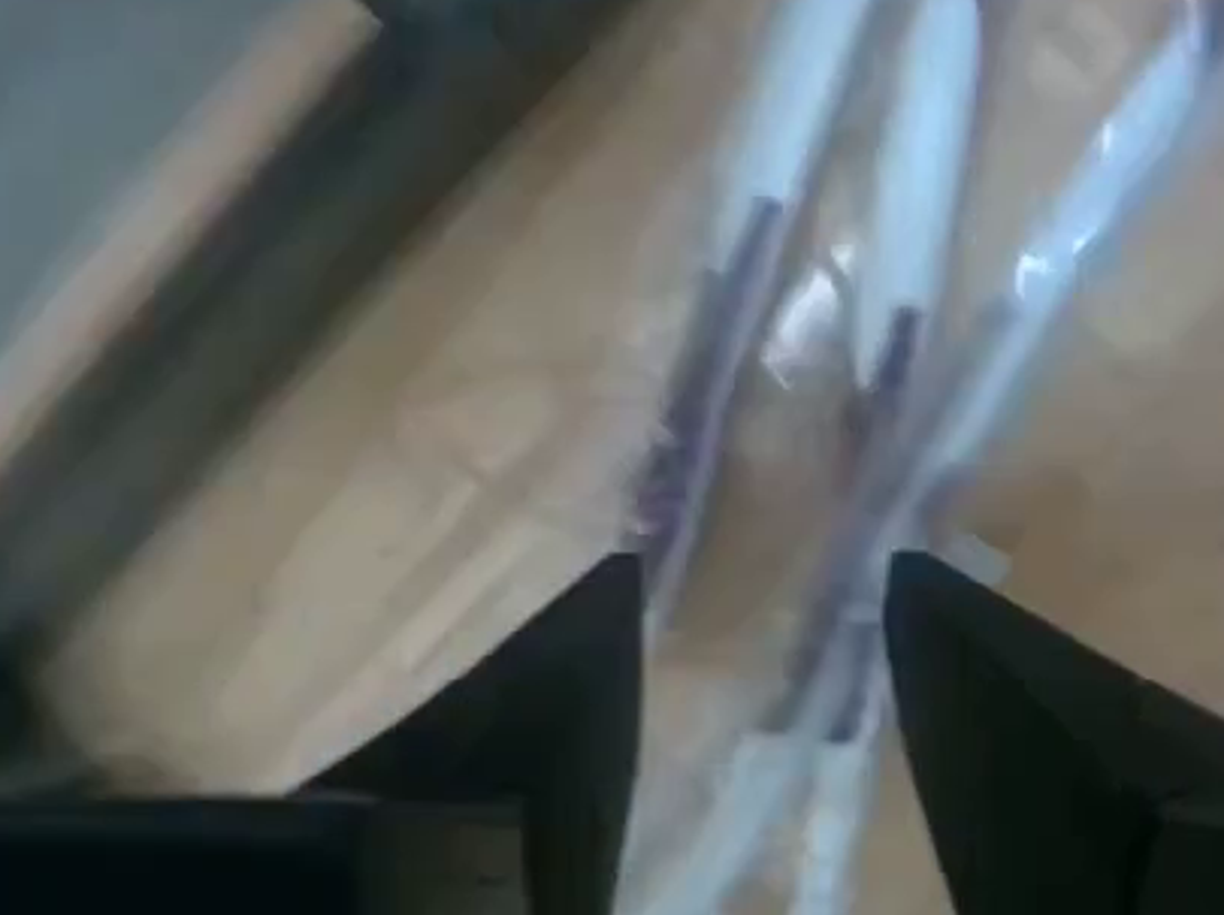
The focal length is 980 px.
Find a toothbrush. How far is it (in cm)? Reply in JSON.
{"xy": [778, 143], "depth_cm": 14.2}
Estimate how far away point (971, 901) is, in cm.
8.4
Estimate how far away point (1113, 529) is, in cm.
13.9
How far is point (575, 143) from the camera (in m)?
0.150
